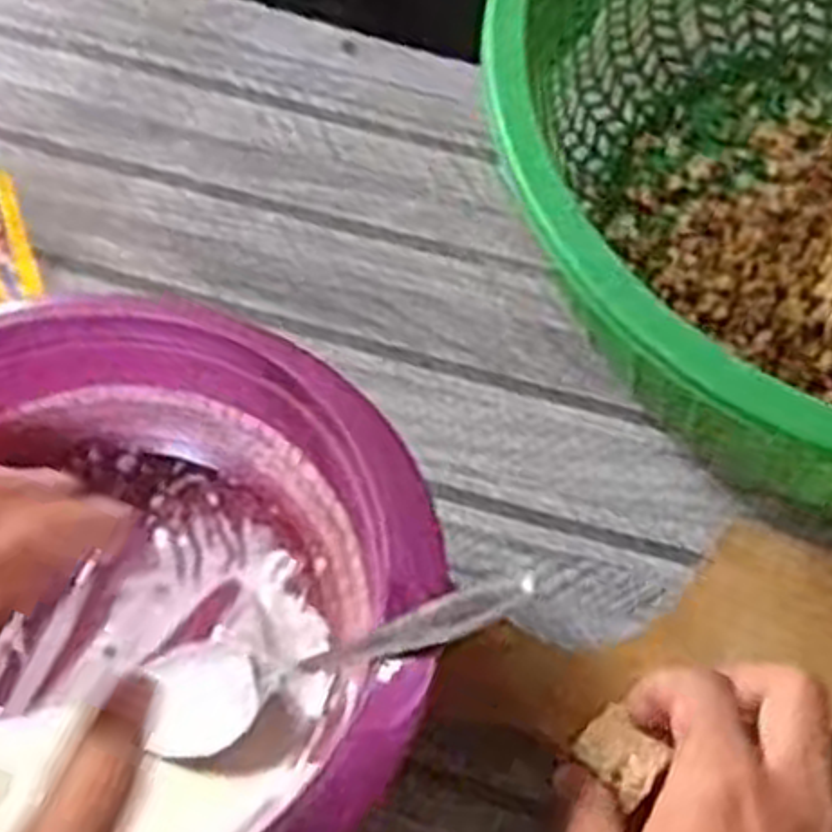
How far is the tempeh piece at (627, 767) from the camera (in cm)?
45.0
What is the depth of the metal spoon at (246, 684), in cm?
43.3
